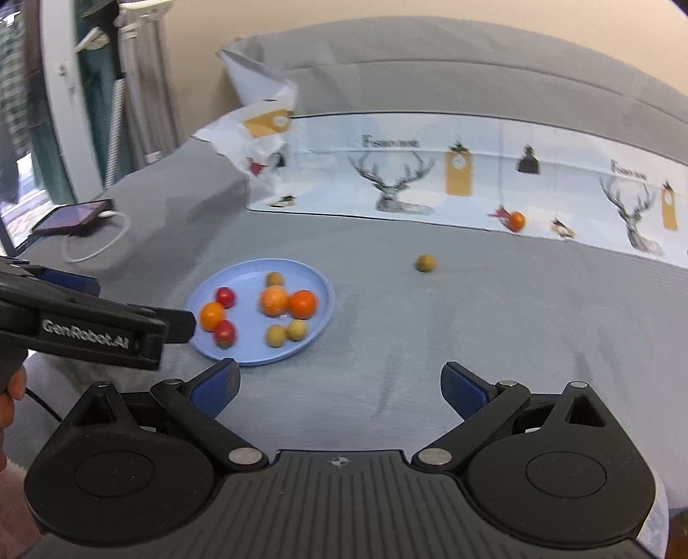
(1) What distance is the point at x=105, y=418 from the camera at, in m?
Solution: ~0.071 m
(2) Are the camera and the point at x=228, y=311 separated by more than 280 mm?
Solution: yep
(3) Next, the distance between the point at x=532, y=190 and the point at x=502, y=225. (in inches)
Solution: ~5.9 in
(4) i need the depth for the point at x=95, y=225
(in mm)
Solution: ~329 mm
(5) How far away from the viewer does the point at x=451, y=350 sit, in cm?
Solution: ~35.8 cm
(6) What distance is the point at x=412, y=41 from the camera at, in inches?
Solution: ~21.4 in
